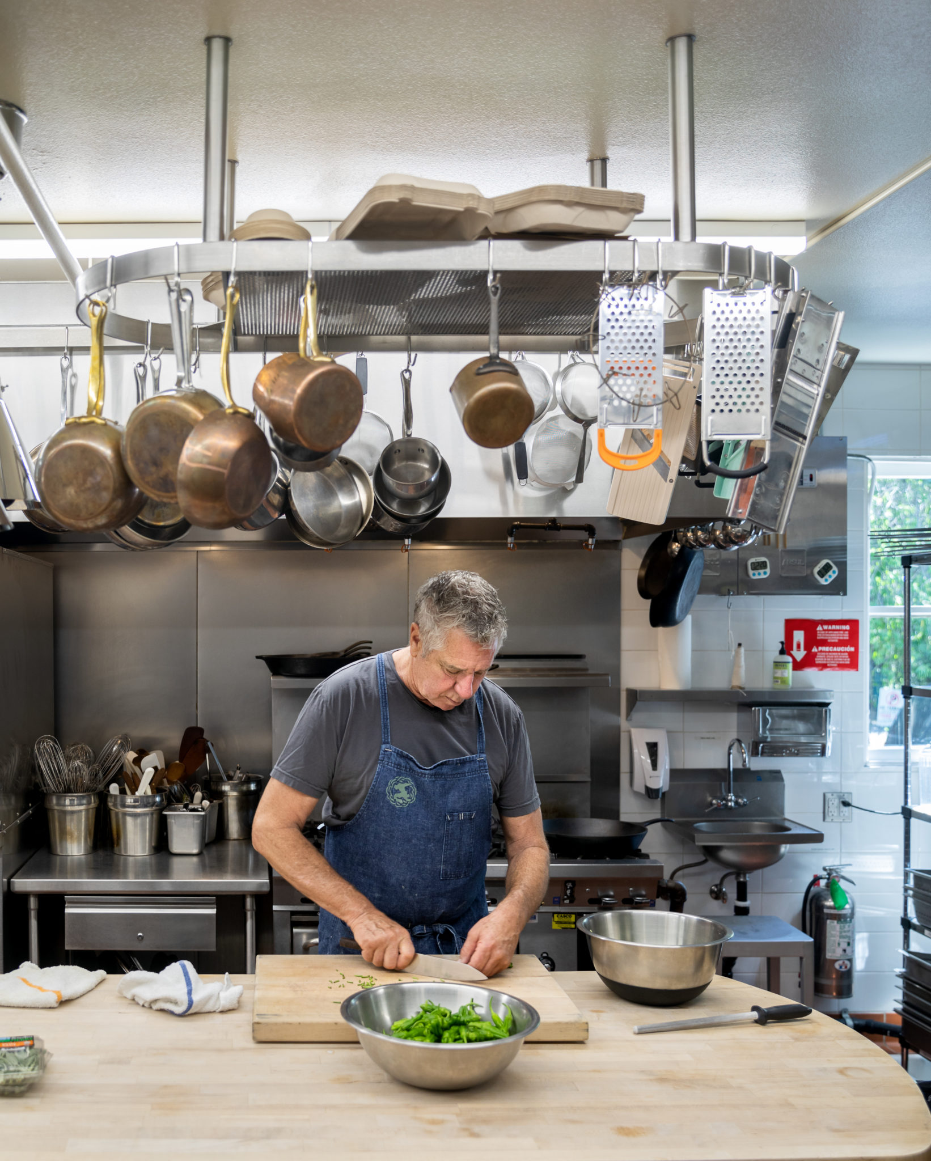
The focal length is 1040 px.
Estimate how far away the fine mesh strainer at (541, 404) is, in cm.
272.5
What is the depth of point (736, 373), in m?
1.965
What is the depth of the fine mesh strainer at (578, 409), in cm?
282.6
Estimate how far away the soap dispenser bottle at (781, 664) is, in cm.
468.0
